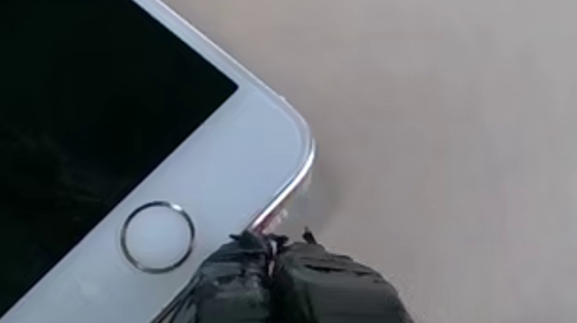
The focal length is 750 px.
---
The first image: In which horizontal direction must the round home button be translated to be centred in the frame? right
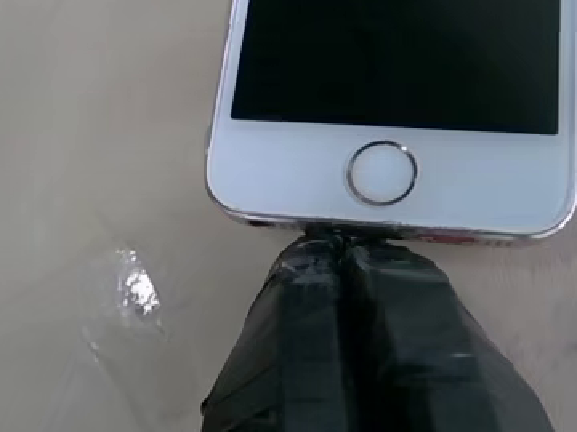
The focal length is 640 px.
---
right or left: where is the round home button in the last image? right
